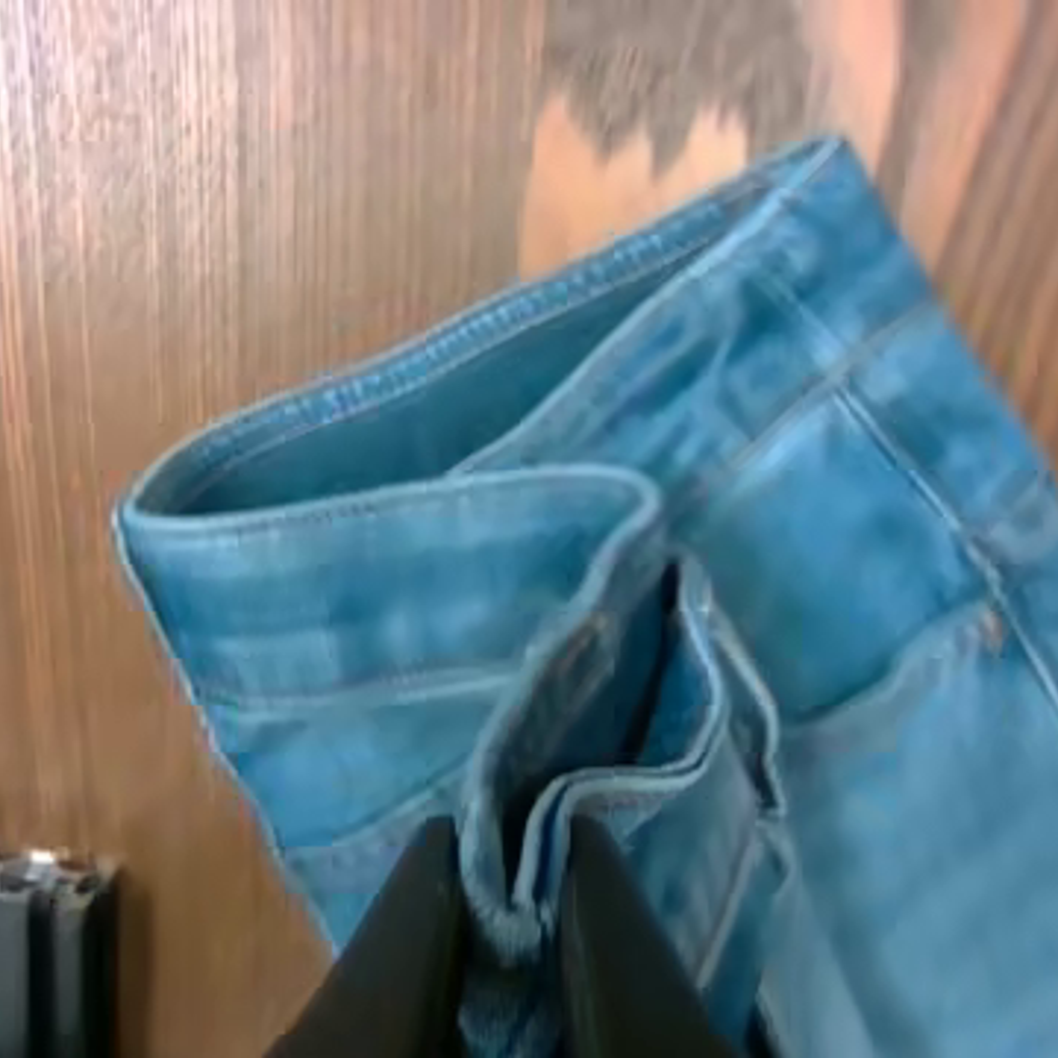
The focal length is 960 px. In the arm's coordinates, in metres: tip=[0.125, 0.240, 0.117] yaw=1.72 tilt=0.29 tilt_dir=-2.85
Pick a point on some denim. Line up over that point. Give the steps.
Denim: pixel (583, 498)
Spot straight below the gripper: (543, 585)
Gap right in the picture ≈ 0.008 m
Gap up in the picture ≈ 0.025 m
Picture right, in the arm's axes = (cos(yaw), sin(yaw)) = (cos(1.72), sin(1.72)) = (-0.149, 0.989)
Picture up, in the arm's axes = (-sin(yaw), cos(yaw)) = (-0.989, -0.149)
Move = gap right · picture right + gap up · picture up = 0.008 · (-0.149, 0.989) + 0.025 · (-0.989, -0.149) = (-0.026, 0.004) m
New position = tip + move = (0.125, 0.240) + (-0.026, 0.004) = (0.099, 0.244) m
Length of the move = √((-0.026)² + 0.004²) = 0.026 m
Lined up before the move (within 0.02 m)? 0.026 ≥ 0.02, so no
